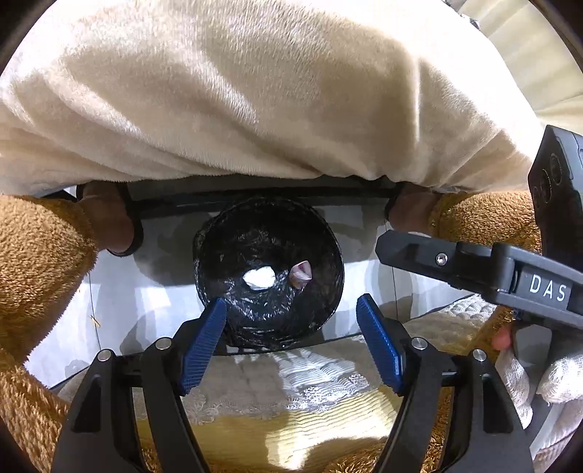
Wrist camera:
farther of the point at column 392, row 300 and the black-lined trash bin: point at column 392, row 300
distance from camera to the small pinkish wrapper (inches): 18
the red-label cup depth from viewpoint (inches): can't see any red-label cup
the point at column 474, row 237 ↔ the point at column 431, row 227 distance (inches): 5
